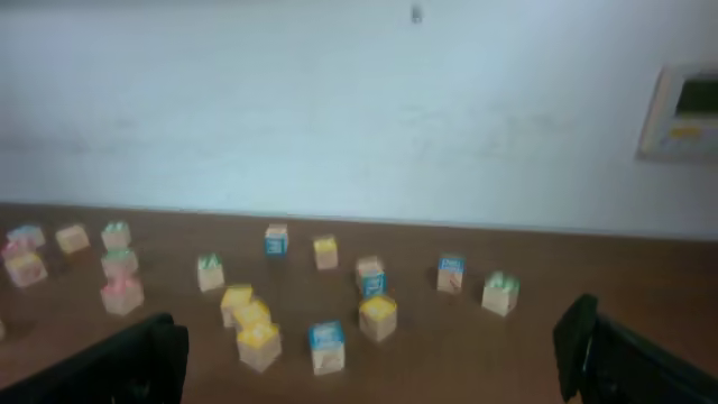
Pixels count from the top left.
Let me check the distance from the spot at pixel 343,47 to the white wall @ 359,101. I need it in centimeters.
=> The spot at pixel 343,47 and the white wall @ 359,101 are 8.4 cm apart.
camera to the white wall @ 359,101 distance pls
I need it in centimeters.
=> Seen from the camera, the white wall @ 359,101 lies at a depth of 58.5 cm.
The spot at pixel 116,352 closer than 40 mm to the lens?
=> No
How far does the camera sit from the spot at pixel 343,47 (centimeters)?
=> In camera coordinates, the spot at pixel 343,47 has a depth of 55.7 cm.
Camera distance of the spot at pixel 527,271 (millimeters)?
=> The spot at pixel 527,271 has a depth from the camera of 504 mm.
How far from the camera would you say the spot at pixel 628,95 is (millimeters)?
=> The camera is separated from the spot at pixel 628,95 by 517 mm.
